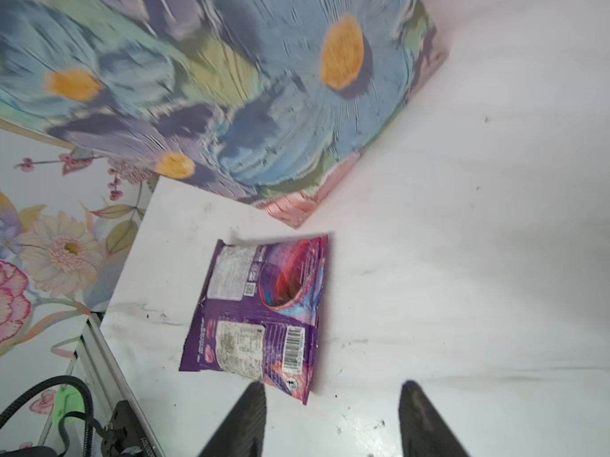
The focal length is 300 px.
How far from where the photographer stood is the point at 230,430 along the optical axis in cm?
7.4

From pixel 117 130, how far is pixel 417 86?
220 mm

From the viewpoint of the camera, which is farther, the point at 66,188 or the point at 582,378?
the point at 66,188

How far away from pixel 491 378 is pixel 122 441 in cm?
45.1

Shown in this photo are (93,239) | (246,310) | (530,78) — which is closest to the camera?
(530,78)

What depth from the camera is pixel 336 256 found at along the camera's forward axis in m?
0.28

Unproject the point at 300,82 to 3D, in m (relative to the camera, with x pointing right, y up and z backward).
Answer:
(-0.002, 0.080, -0.176)

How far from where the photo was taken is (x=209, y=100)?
0.16m

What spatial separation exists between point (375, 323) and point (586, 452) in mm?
136

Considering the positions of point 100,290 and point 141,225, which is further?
point 100,290

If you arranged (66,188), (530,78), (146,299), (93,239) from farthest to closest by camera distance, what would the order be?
1. (93,239)
2. (66,188)
3. (146,299)
4. (530,78)

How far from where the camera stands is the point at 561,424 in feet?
0.52

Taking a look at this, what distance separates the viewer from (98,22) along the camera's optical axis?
11.5cm

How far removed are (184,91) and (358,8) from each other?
109mm

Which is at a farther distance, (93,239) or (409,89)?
(93,239)

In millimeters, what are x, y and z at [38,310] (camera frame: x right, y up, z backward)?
(-444, -129, -542)

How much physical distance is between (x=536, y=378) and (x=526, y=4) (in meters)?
0.25

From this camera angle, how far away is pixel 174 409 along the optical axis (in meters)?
0.38

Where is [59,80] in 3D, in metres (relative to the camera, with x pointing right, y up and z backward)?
(-0.097, 0.055, -0.128)

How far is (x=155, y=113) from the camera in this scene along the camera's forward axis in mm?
153

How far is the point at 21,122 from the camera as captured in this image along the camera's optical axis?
144 mm

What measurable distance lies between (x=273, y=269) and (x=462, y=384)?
181mm

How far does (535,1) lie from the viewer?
21.3 centimetres
